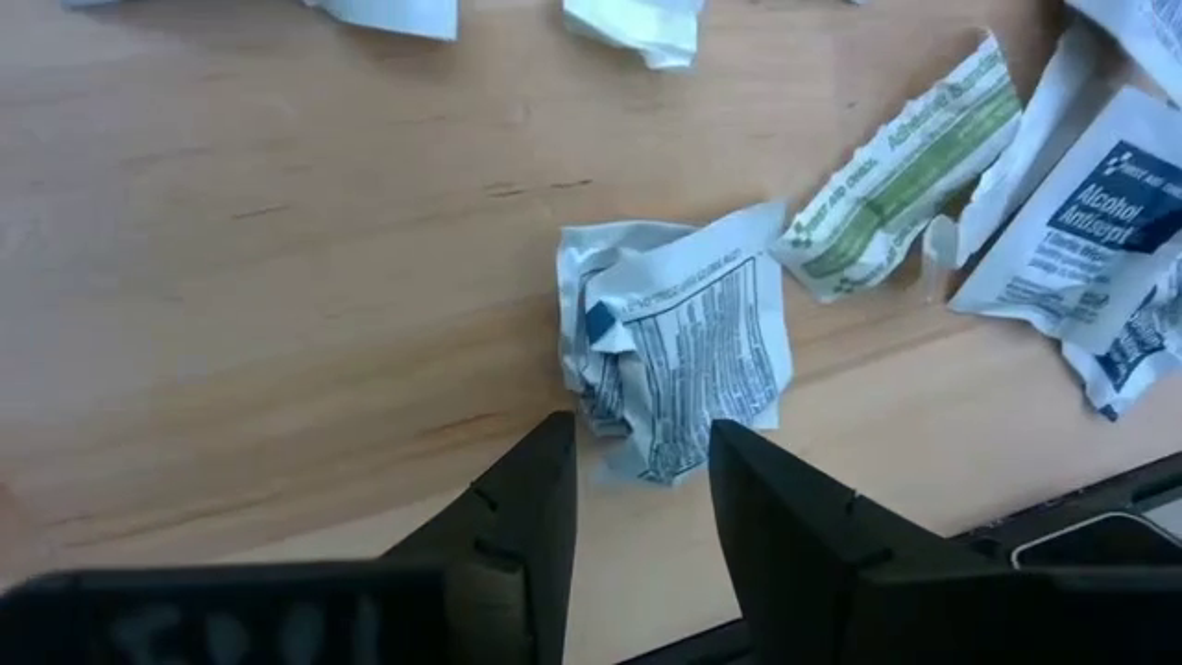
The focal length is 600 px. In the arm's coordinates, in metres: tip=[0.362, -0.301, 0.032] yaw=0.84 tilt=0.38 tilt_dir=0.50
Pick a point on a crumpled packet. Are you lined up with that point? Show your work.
Crumpled packet: at (675, 342)
Where the gripper would land: (648, 438)
Error right in the picture ≈ 0.005 m
Error up in the picture ≈ 0.018 m
Picture right, in the arm's axes = (cos(yaw), sin(yaw)) = (cos(0.84), sin(0.84)) = (0.667, 0.745)
Picture up, in the arm's axes = (-sin(yaw), cos(yaw)) = (-0.745, 0.667)
Move = error right × picture right + error up × picture up = 0.005 × (0.667, 0.745) + 0.018 × (-0.745, 0.667) = (-0.010, 0.016) m
Goal = tip + move = (0.362, -0.301) + (-0.010, 0.016) = (0.352, -0.285) m
Distance to move = √((-0.010)² + 0.016²) = 0.019 m
Lined up (within 0.02 m)? 0.019 < 0.02, so yes
